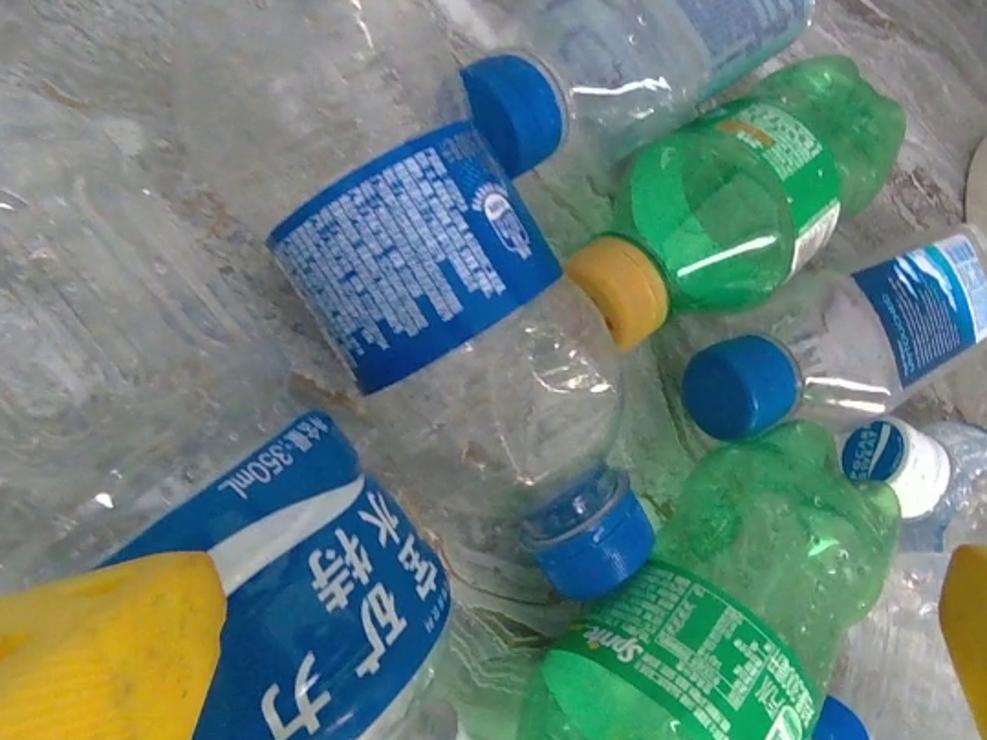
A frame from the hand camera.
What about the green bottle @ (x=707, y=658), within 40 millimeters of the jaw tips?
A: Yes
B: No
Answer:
B
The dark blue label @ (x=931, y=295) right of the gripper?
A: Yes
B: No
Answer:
A
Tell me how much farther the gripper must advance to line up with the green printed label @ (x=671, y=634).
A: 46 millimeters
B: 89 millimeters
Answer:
A
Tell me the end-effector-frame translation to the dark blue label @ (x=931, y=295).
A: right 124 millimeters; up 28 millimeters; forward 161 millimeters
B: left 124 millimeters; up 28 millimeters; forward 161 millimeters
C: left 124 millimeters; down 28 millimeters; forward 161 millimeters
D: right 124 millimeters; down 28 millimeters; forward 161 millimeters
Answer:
D
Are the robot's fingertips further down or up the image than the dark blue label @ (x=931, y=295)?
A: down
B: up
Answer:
A
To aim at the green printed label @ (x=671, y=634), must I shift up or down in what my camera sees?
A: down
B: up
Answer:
A
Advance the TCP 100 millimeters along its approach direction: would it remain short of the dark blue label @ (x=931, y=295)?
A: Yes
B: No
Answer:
A
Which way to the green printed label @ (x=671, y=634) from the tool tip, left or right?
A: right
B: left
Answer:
A
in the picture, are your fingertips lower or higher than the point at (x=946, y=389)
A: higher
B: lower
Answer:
B
